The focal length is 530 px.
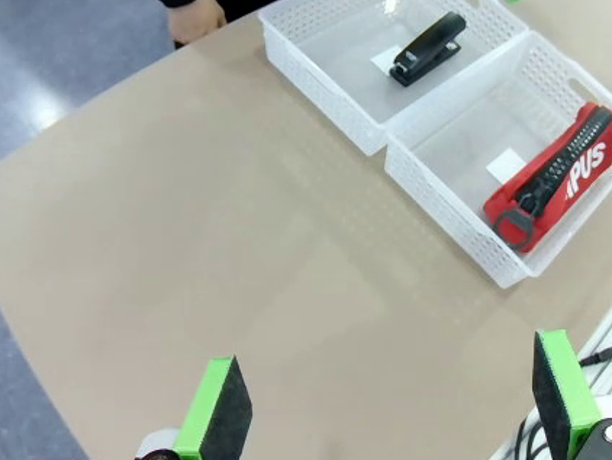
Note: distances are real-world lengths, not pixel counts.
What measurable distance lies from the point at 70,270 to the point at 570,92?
64.2 cm

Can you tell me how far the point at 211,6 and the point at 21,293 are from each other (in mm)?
496

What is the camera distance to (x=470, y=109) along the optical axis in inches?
25.17

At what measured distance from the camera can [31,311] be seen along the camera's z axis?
493mm

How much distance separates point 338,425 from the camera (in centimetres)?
47.1

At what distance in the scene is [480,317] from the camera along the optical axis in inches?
20.70

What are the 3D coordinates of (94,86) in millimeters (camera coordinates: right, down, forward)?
(-766, -506, 1747)

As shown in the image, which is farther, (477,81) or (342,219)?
(477,81)

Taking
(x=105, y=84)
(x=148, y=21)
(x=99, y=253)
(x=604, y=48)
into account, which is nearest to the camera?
(x=99, y=253)

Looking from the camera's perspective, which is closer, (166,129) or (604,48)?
(166,129)

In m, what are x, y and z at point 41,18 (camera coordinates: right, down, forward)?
(-1.124, -0.864, 1.890)

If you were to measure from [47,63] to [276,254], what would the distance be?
1707 mm

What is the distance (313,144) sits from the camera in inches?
23.65

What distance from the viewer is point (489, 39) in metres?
0.673

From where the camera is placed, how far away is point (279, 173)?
58.1 centimetres

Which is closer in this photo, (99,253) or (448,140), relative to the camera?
(99,253)

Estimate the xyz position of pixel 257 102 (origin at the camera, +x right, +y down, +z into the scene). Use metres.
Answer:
(-0.060, -0.153, 0.619)

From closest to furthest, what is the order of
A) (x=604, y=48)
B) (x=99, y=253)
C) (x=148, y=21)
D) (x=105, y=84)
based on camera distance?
1. (x=99, y=253)
2. (x=604, y=48)
3. (x=105, y=84)
4. (x=148, y=21)

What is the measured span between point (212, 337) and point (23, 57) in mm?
1825

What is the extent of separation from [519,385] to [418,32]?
48.6 cm

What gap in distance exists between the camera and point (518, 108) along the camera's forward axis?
0.649m

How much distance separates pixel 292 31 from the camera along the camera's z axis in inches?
25.11

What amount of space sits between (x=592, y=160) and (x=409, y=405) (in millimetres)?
344
